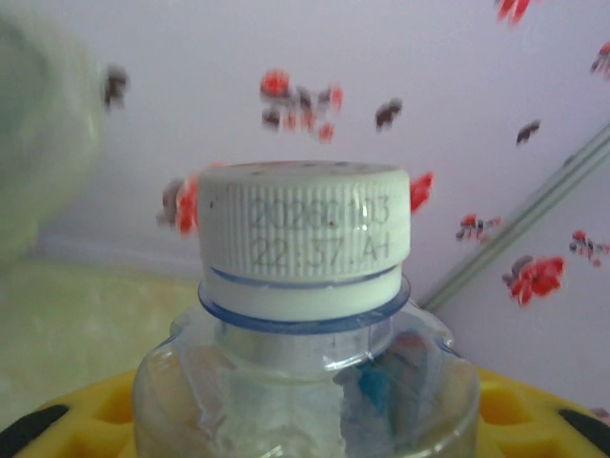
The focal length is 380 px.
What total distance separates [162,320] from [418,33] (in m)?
0.47

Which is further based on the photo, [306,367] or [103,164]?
[103,164]

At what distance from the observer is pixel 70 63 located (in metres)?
0.23

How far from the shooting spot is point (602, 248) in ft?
2.09

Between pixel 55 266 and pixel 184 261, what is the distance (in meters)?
0.17

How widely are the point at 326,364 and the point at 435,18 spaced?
0.47 m

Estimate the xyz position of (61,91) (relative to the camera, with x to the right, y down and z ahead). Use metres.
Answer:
(-0.136, -0.077, 0.207)

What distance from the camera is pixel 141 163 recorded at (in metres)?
0.44

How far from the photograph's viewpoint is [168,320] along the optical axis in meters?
0.47

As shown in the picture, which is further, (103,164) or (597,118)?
(597,118)

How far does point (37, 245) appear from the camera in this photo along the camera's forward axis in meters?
0.46

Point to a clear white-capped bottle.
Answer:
(303, 286)

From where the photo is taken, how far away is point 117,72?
14.53 inches

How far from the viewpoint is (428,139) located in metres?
0.55

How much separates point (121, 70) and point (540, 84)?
1.835ft

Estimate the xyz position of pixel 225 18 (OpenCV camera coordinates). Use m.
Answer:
(-0.078, -0.207, 0.366)

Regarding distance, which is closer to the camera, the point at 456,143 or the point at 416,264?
the point at 456,143

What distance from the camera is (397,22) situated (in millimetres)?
422
